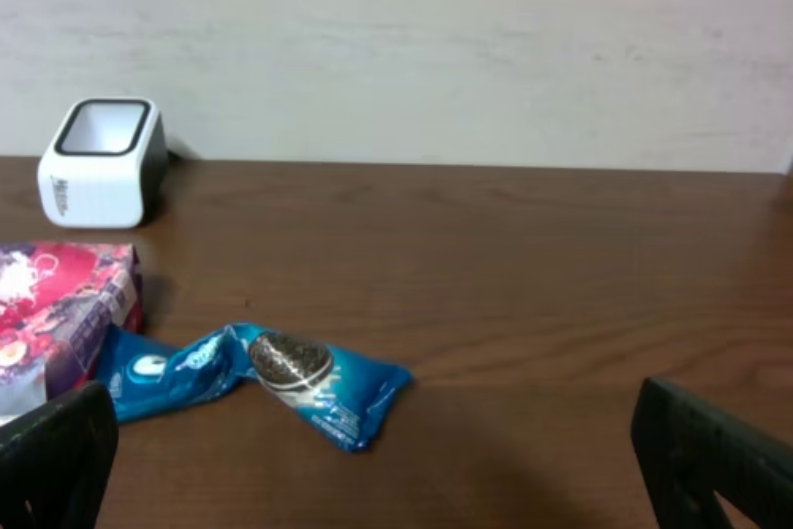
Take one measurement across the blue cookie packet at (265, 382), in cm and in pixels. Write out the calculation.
Actual size: about 16.3 cm
Edges: (100, 361), (393, 399)
Size in pixels = sqrt((393 - 100)^2 + (399 - 361)^2) = 295 px
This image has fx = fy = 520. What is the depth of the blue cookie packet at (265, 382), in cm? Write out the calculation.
Depth = focal length * actual size / size in pixels = 520 * 16.3 / 295 = 28.7 cm
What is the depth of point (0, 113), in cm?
56.6
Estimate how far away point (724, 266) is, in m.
0.43
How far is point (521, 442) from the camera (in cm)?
27.8
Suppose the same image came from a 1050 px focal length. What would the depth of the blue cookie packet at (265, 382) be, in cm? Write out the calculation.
Depth = focal length * actual size / size in pixels = 1050 * 16.3 / 295 = 58.0 cm
